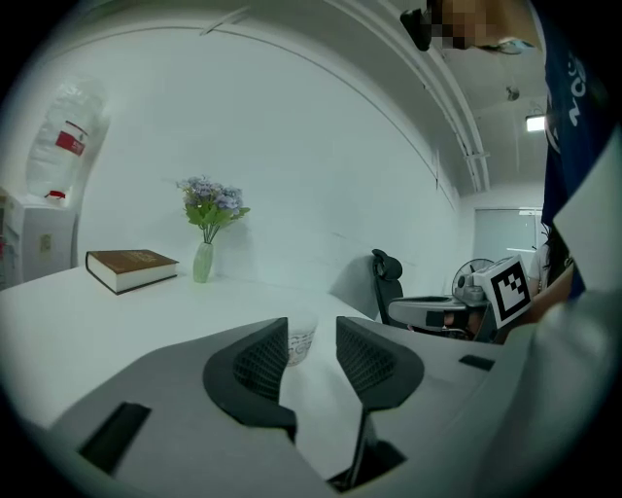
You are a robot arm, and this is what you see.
> So how far away from us is the spot at (265, 153) in this picture?
57.4 centimeters.
> Answer this for the image: the spot at (406, 133) closer to the camera than the spot at (208, 152)?
No.
> Could you estimate how far the spot at (284, 351) is from the camera?
10.1 centimeters.
> Does the spot at (306, 347) appear closer to the camera than the spot at (339, 309) in this picture?
Yes.
